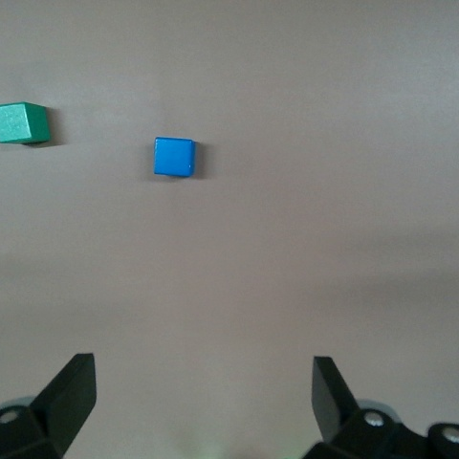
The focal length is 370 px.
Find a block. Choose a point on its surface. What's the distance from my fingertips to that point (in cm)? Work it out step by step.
Where the fingertips would meet: pixel (207, 365), depth: about 16.4 cm
Block: pixel (20, 121), depth: about 50.4 cm
Ahead = object depth - fingertip depth = 50.4 - 16.4 = 34.0 cm
Right of the fingertips: about -27.9 cm
Down from the fingertips: about -21.0 cm
Straight-line distance = sqrt(ahead^2 + right^2 + down^2) = sqrt(34.0^2 + (-27.9)^2 + (-21.0)^2) = 48.7 cm
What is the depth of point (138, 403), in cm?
62.4
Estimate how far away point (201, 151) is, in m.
0.541
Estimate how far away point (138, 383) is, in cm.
61.7
